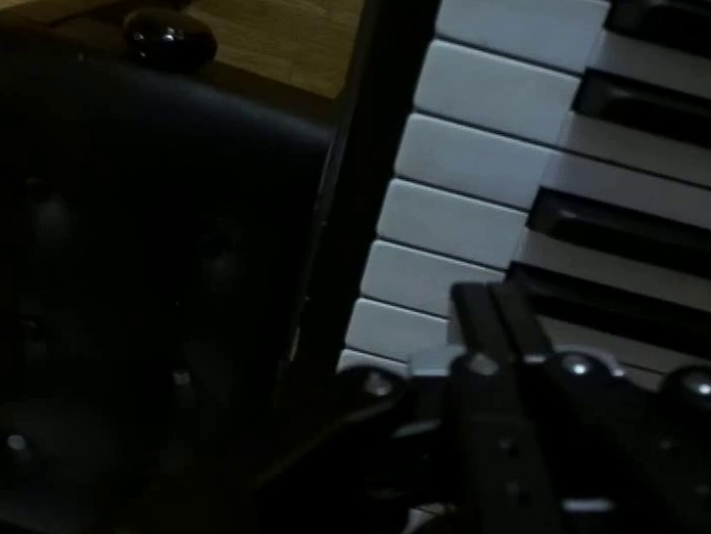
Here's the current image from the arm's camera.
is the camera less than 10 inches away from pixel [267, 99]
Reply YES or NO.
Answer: NO
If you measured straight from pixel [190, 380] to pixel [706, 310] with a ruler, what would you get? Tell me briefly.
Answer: Straight-line distance, pixel [190, 380] to pixel [706, 310]: 18.7 inches.
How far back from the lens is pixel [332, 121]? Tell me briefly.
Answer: The distance from the camera to pixel [332, 121] is 21.9 inches.
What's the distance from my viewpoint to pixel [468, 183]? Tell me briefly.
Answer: The z-distance from the camera to pixel [468, 183] is 9.8 inches.
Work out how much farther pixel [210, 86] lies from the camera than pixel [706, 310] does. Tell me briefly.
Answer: The distance from the camera to pixel [210, 86] exceeds that to pixel [706, 310] by 11.4 inches.
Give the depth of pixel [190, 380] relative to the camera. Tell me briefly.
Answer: The z-distance from the camera to pixel [190, 380] is 25.5 inches.
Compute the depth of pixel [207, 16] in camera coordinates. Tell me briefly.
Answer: The distance from the camera to pixel [207, 16] is 39.1 inches.
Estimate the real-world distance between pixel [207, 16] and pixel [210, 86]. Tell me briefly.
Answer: Going straight from pixel [207, 16] to pixel [210, 86] covers 19.4 inches.
